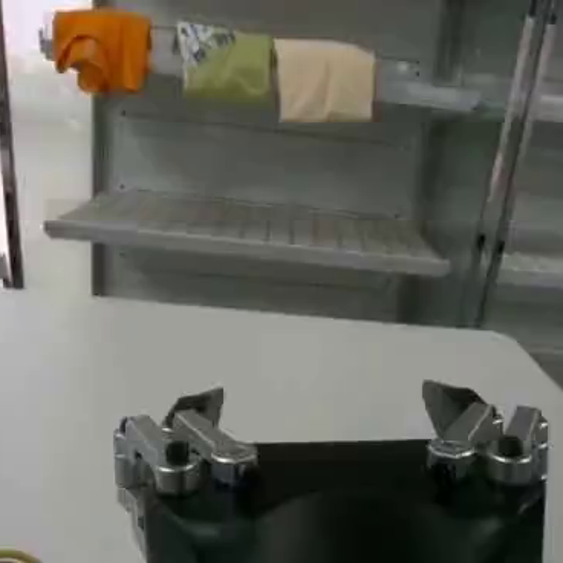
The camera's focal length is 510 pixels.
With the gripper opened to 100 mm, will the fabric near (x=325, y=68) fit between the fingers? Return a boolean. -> false
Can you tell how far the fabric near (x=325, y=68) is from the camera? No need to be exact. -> about 1.01 m
